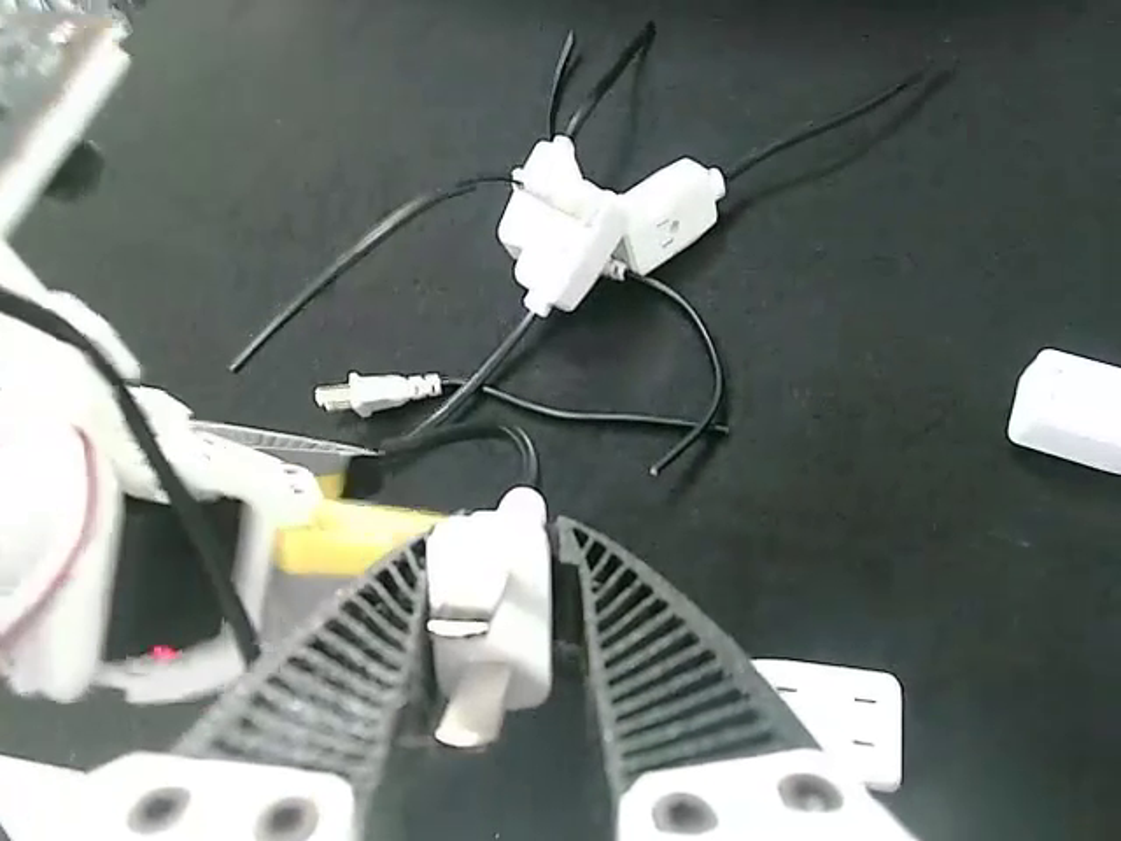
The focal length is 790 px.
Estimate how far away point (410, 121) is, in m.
0.45
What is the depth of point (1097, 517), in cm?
25.6
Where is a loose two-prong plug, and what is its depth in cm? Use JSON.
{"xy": [377, 395], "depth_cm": 34.3}
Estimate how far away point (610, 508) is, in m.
0.30
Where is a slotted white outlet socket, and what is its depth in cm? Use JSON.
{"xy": [832, 712], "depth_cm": 22.8}
